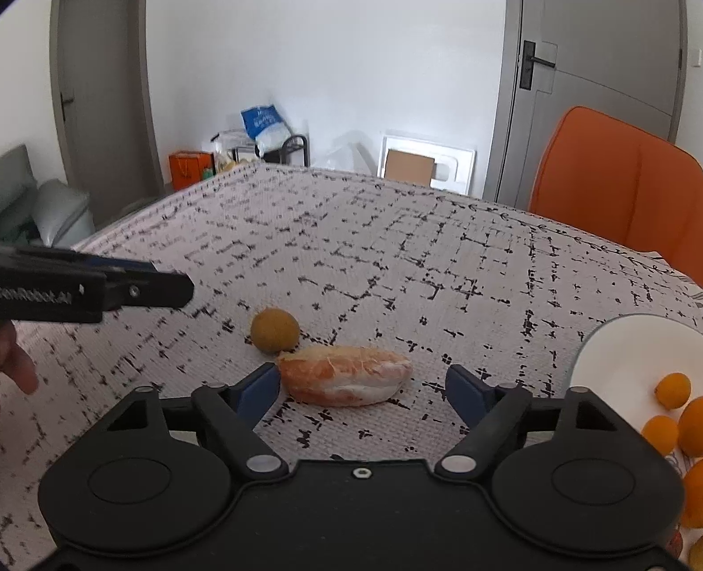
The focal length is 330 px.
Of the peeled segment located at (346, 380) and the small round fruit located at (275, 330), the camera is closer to the peeled segment.
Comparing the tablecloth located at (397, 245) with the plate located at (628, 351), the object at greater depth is the tablecloth.
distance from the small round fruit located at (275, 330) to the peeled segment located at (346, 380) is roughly 2.0 in
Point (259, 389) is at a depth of 4.4 in.
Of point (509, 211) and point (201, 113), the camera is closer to point (509, 211).
